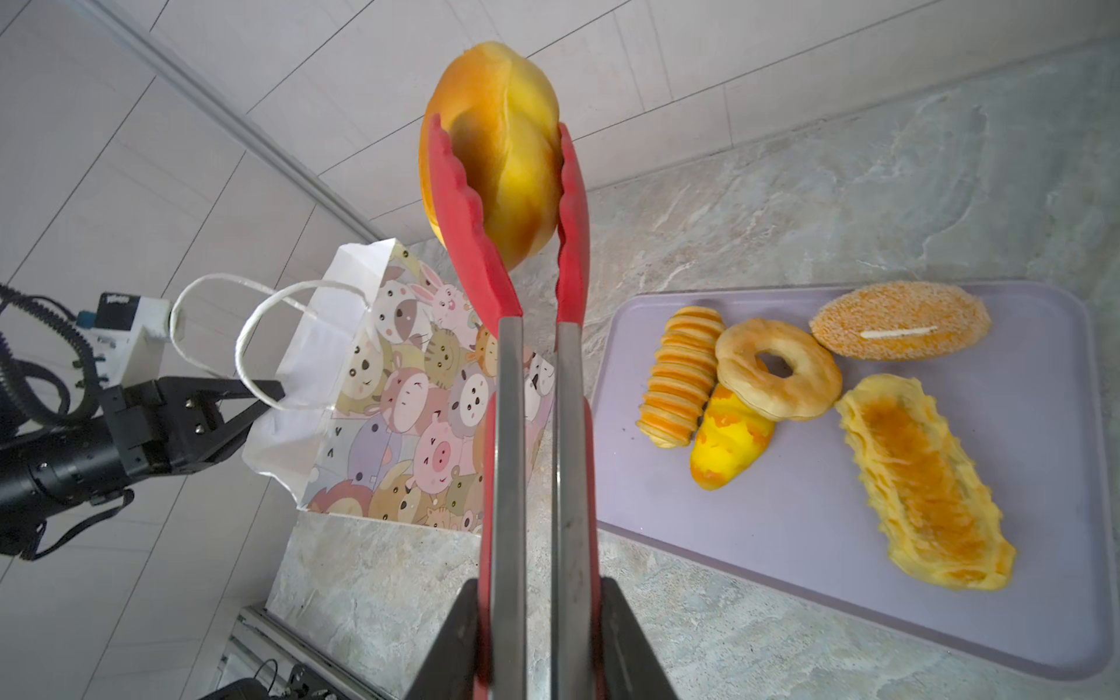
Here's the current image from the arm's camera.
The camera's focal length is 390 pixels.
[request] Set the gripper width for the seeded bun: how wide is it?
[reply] ~60 millimeters
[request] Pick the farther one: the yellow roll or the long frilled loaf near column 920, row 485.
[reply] the yellow roll
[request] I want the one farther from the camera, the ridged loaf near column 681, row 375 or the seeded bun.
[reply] the ridged loaf
